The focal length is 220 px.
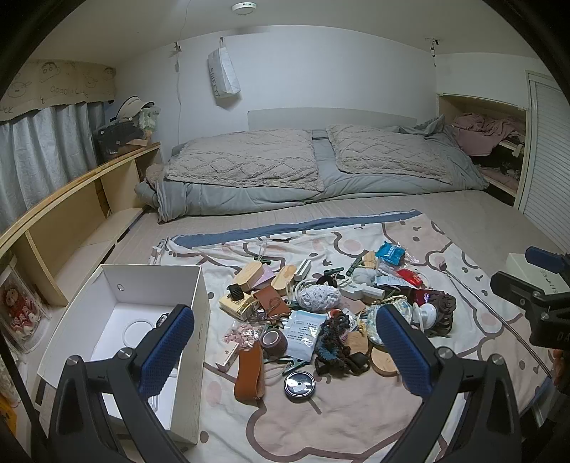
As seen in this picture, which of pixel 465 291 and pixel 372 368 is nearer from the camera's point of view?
pixel 372 368

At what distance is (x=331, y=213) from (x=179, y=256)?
0.563 m

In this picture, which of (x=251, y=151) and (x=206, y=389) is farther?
(x=251, y=151)

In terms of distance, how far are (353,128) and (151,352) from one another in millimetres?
1242

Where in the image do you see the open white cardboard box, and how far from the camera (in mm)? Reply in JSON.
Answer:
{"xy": [200, 285], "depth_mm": 365}

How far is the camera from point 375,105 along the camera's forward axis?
1.095 metres

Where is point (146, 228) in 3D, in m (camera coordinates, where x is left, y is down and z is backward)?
(0.570, -0.068, -0.783)

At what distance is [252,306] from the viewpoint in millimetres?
418

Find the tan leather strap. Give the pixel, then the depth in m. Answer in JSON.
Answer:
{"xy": [249, 370], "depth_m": 0.296}

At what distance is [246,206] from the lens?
85.8 centimetres

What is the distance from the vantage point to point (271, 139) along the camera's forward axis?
100.1 cm

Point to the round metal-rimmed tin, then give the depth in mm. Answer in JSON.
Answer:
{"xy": [298, 382], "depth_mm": 284}

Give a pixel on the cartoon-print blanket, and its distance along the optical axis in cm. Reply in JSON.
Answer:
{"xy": [321, 427], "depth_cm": 22.4}

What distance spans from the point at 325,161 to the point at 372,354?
919 mm

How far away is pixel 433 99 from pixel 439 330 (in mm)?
1643

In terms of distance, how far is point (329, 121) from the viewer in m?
1.129

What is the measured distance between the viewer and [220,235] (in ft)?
2.194

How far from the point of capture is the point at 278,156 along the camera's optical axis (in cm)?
92.1

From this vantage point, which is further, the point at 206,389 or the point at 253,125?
the point at 253,125

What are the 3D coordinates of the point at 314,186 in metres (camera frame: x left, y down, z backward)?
(-0.128, -0.242, -0.894)

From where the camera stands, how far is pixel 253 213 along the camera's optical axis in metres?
0.863
